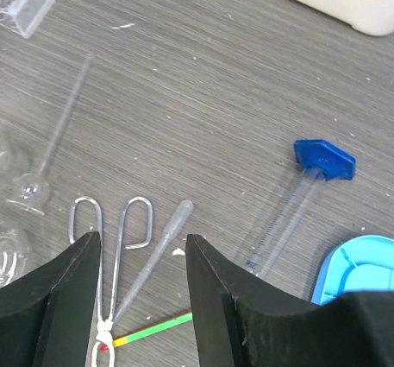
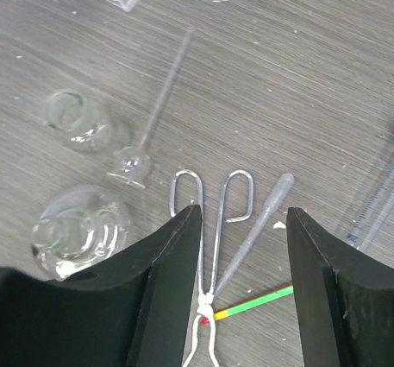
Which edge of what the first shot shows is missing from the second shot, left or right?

Right.

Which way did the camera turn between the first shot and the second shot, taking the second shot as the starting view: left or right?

Right.

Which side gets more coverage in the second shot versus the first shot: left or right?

Left.

